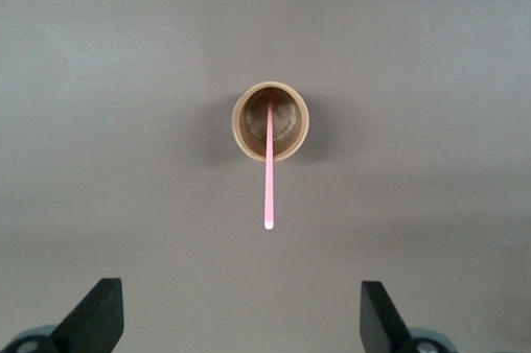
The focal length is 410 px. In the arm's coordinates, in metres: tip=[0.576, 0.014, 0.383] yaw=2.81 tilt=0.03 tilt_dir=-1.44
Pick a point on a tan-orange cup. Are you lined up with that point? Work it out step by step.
Tan-orange cup: at (284, 125)
Where the gripper would land: (265, 162)
Error right in the picture: about 0.025 m
Error up in the picture: about 0.049 m
Picture right, in the arm's axes = (cos(yaw), sin(yaw)) = (cos(2.81), sin(2.81)) = (-0.946, 0.326)
Picture up, in the arm's axes = (-sin(yaw), cos(yaw)) = (-0.326, -0.946)
Move = error right * picture right + error up * picture up = 0.025 * (-0.946, 0.326) + 0.049 * (-0.326, -0.946) = (-0.040, -0.038) m
Target = tip + move = (0.576, 0.014) + (-0.040, -0.038) = (0.536, -0.024) m
Length of the move = sqrt((-0.040)^2 + (-0.038)^2) = 0.055 m
Lined up (within 0.02 m)? 0.055 >= 0.02, so no
